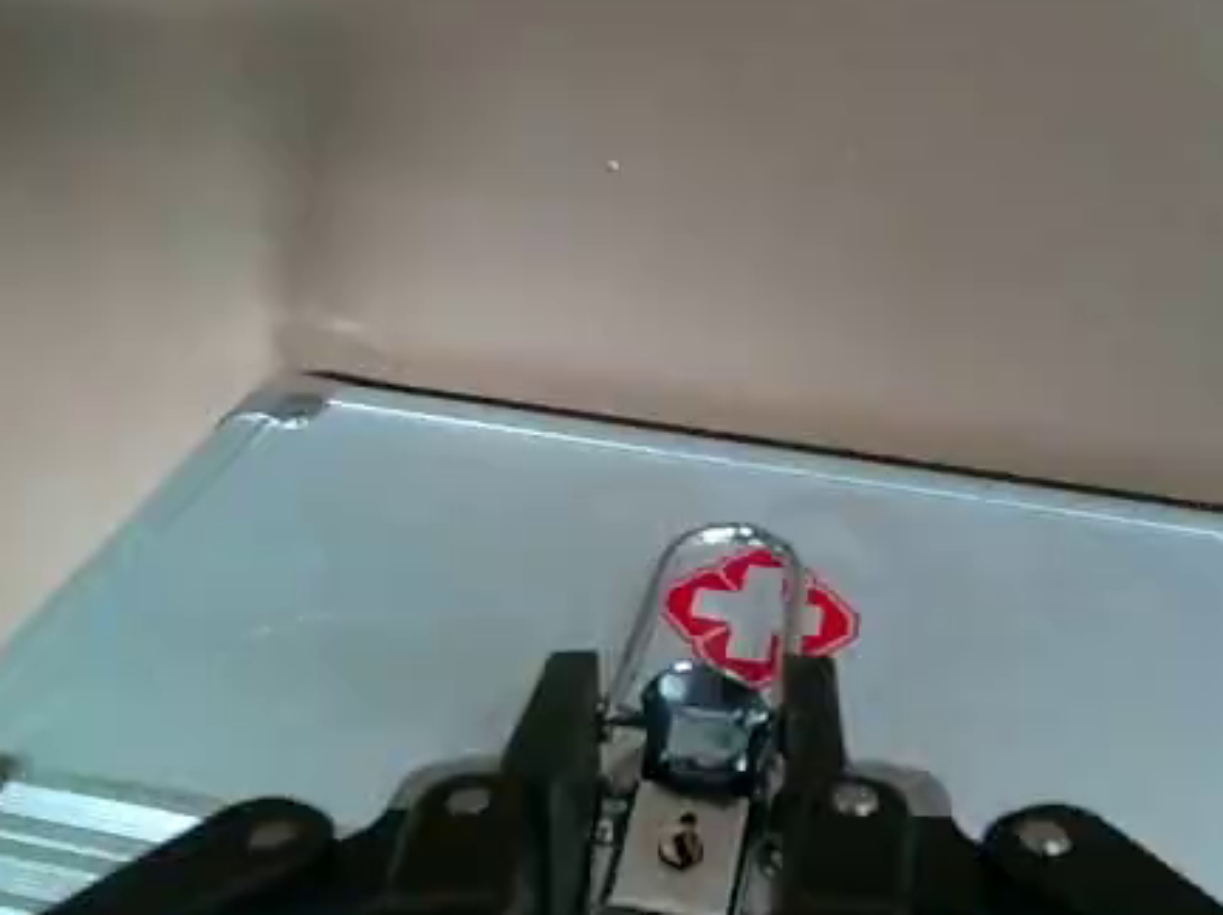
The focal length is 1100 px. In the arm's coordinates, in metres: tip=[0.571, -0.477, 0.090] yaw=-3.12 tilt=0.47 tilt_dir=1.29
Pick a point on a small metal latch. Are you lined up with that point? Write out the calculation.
Small metal latch: at (667, 837)
Where the gripper would land: (695, 712)
Error right in the image: about -0.001 m
Error up in the image: about -0.003 m
Image right, in the arm's axes = (cos(yaw), sin(yaw)) = (cos(-3.12), sin(-3.12)) = (-1.000, -0.022)
Image up, in the arm's axes = (-sin(yaw), cos(yaw)) = (0.022, -1.000)
Move = error right * image right + error up * image up = -0.001 * (-1.000, -0.022) + (-0.003) * (0.022, -1.000) = (0.001, 0.003) m
Target = tip + move = (0.571, -0.477) + (0.001, 0.003) = (0.572, -0.474) m
Length of the move = sqrt(0.001^2 + 0.003^2) = 0.003 m
Lined up (within 0.02 m)? 0.003 < 0.02, so yes
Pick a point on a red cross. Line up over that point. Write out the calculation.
Red cross: at (758, 605)
Where the gripper would land: (695, 712)
Error right in the image: about 0.003 m
Error up in the image: about -0.013 m, ignoring height (the point only appears above the landing spot because of the viewpoint)
Image right, in the arm's axes = (cos(yaw), sin(yaw)) = (cos(-3.12), sin(-3.12)) = (-1.000, -0.022)
Image up, in the arm's axes = (-sin(yaw), cos(yaw)) = (0.022, -1.000)
Move = error right * image right + error up * image up = 0.003 * (-1.000, -0.022) + (-0.013) * (0.022, -1.000) = (-0.003, 0.013) m
Target = tip + move = (0.571, -0.477) + (-0.003, 0.013) = (0.568, -0.464) m
Length of the move = sqrt((-0.003)^2 + 0.013^2) = 0.013 m
Lined up to begin with (within 0.02 m)? 0.013 < 0.02, so yes
